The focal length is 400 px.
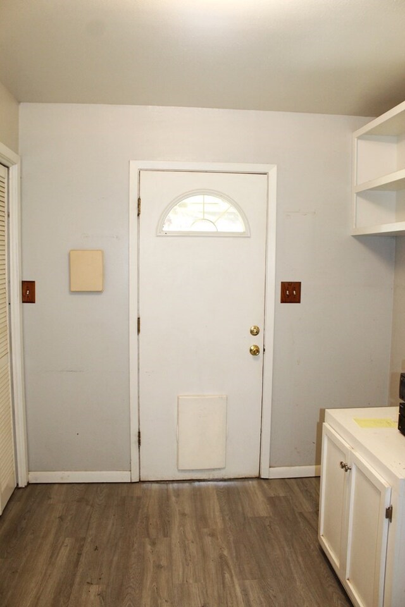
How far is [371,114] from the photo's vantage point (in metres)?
2.59

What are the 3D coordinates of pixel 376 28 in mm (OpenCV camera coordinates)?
(711, -1129, 1643)

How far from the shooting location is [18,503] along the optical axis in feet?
7.96

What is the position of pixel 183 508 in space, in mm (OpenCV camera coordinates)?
(-116, 1232, 2414)

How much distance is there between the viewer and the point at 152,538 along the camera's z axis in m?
2.15

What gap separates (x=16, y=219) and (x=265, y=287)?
1599 mm

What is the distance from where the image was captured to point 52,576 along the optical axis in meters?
1.88

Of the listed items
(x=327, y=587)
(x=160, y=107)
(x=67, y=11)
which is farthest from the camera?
(x=160, y=107)

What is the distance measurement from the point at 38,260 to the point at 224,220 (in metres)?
1.19

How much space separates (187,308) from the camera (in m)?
2.59

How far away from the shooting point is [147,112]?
2.48 metres

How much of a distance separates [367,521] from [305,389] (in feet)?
3.90

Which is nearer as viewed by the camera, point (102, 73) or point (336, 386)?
point (102, 73)

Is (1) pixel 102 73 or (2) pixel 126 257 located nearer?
(1) pixel 102 73

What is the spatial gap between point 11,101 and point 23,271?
0.99 meters

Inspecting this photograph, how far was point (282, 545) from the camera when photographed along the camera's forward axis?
2104 millimetres

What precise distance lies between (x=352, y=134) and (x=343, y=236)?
66 cm

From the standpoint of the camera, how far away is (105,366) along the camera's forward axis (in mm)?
2604

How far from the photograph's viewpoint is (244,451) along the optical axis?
2713 millimetres

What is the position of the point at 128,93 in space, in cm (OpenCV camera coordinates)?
(-42, -120, 229)

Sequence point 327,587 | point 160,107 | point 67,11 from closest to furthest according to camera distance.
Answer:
point 67,11, point 327,587, point 160,107

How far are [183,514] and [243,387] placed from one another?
2.77ft

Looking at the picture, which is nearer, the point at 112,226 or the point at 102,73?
the point at 102,73
